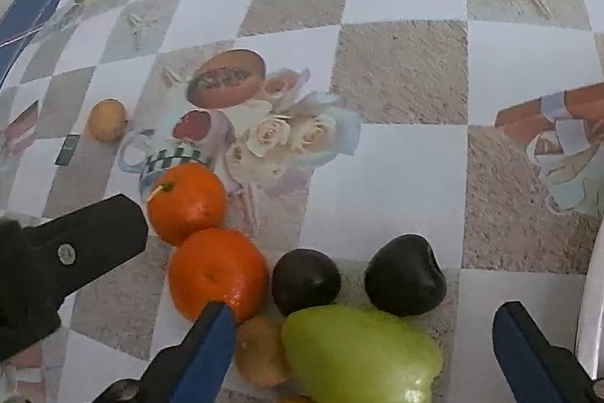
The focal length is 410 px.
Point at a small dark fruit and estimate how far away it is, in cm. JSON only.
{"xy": [305, 278], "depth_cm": 14.6}
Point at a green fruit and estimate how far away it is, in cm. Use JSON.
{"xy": [368, 366], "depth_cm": 11.4}
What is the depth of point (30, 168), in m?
0.245
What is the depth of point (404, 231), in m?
0.163
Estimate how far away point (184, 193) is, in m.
0.162
